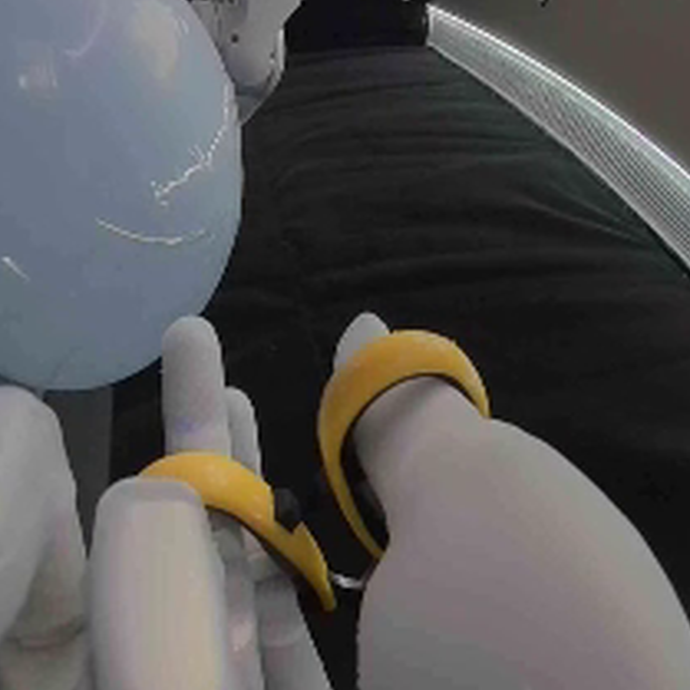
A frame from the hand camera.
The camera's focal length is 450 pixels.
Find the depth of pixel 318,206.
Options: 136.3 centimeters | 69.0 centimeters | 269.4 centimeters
136.3 centimeters
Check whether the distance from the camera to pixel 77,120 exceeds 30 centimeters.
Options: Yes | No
No
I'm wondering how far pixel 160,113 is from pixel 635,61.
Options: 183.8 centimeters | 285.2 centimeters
183.8 centimeters
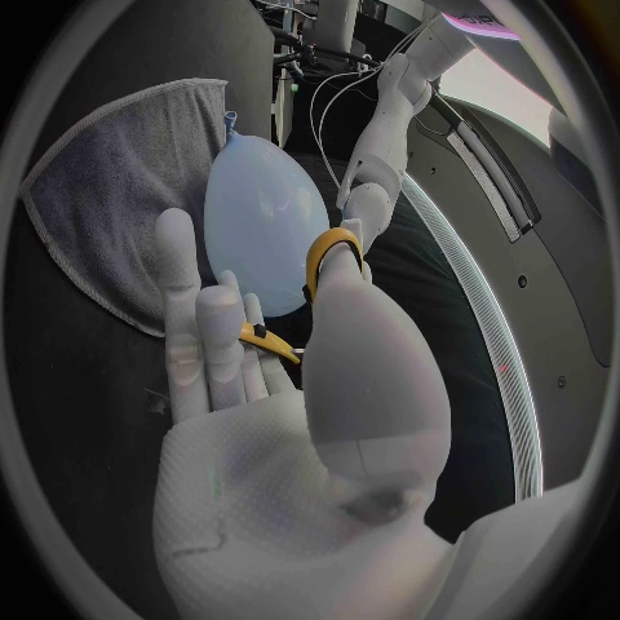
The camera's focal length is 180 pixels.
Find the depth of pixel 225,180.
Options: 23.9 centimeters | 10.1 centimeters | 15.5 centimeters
15.5 centimeters
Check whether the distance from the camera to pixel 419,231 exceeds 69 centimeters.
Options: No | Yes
Yes
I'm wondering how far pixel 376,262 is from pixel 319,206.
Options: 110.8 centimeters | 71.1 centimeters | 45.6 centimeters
110.8 centimeters
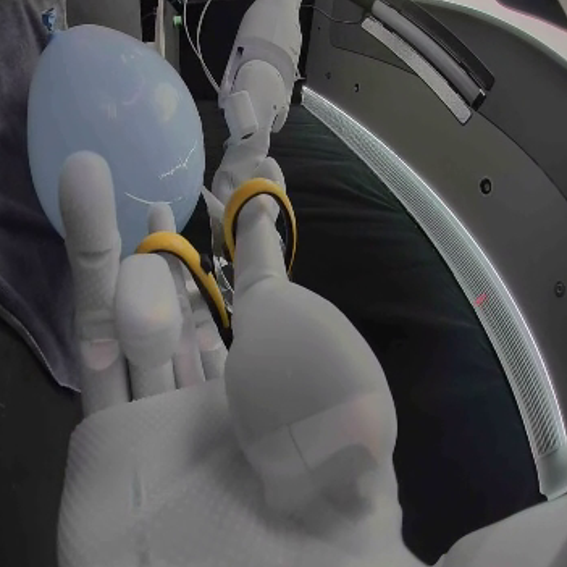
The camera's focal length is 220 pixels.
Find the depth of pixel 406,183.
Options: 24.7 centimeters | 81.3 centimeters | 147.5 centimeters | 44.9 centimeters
147.5 centimeters
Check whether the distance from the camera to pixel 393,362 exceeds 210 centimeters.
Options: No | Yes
No
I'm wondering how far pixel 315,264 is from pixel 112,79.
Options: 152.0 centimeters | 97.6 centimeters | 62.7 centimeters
97.6 centimeters
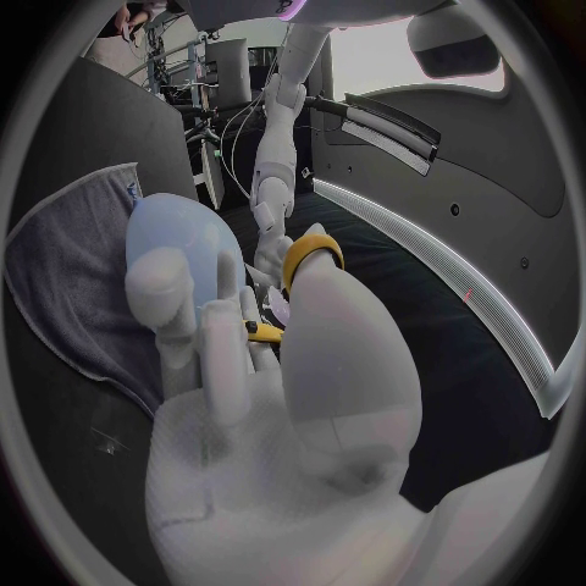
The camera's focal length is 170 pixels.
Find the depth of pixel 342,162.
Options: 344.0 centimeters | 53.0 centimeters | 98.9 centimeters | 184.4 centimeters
184.4 centimeters
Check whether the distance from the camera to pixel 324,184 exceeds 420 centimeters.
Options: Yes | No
No
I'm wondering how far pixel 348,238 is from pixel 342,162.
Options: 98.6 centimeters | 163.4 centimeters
98.6 centimeters
